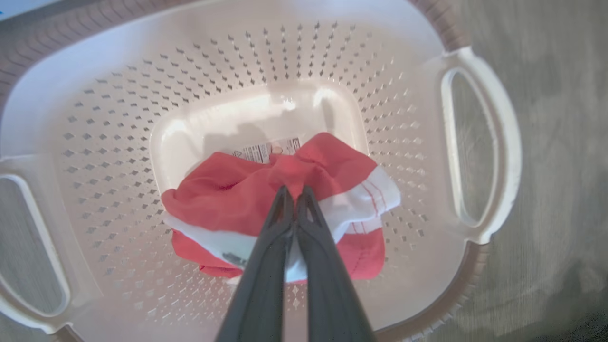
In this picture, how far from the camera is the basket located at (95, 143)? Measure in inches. 7.7
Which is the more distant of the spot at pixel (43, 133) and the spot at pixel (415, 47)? spot at pixel (43, 133)
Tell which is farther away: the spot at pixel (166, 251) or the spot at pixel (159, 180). spot at pixel (159, 180)
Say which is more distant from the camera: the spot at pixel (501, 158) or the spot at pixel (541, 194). spot at pixel (541, 194)
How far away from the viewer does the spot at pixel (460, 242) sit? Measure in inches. 5.7
